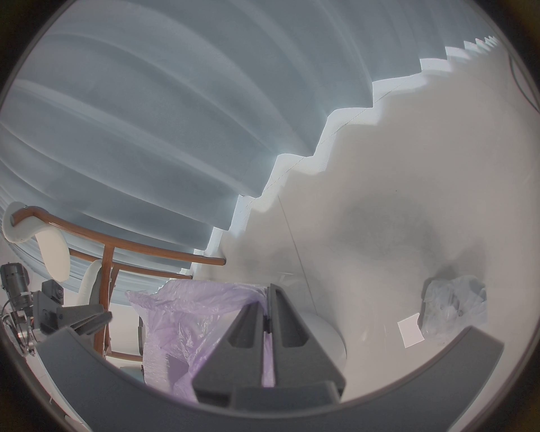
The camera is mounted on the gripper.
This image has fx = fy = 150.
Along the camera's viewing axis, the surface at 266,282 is 36.6 centimeters out.
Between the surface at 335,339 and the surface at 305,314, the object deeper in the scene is the surface at 305,314.
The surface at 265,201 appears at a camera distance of 47.8 centimeters.
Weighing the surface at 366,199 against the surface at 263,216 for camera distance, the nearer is the surface at 366,199.
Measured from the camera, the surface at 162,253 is 37.5 centimeters away.
